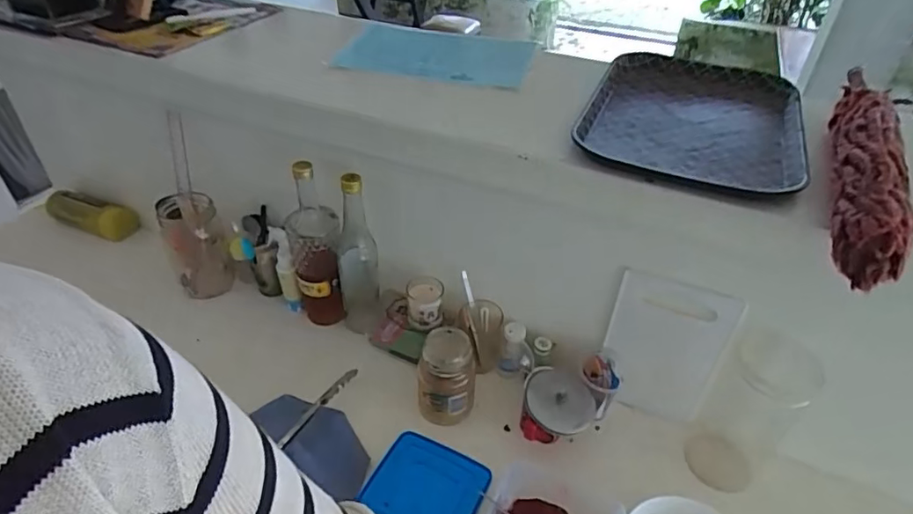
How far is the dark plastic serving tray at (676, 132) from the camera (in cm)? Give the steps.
Edges: (572, 129), (809, 170)
Actual span ~ 30.4 cm
Span in the image = sqrt((809 - 572)**2 + (170 - 129)**2) = 241 px
Focal length ~ 540 px
Depth = focal length * actual span / span in the image = 540 * 30.4 / 241 = 68.1 cm
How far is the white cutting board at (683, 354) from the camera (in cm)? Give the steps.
Edges: (690, 284), (650, 413)
Actual span ~ 17.3 cm
Span in the image = sqrt((690 - 650)**2 + (413 - 284)**2) = 135 px
Depth = focal length * actual span / span in the image = 540 * 17.3 / 135 = 69.2 cm
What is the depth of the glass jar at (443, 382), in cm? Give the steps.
Edges: (448, 326), (444, 425)
Actual span ~ 13.6 cm
Span in the image = sqrt((448 - 444)**2 + (425 - 326)**2) = 99 px
Depth = focal length * actual span / span in the image = 540 * 13.6 / 99 = 74.2 cm
